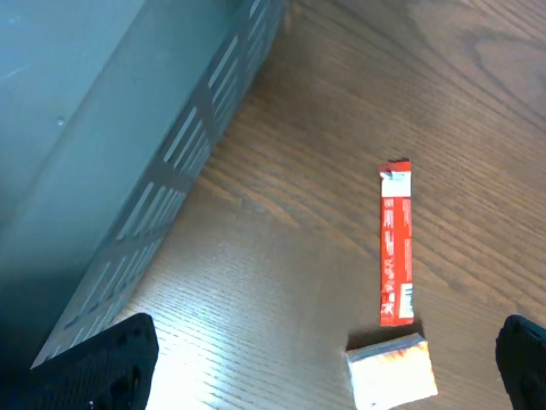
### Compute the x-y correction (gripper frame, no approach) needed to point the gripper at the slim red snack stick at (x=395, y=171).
70 mm right and 57 mm down

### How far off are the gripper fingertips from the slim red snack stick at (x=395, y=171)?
283 mm

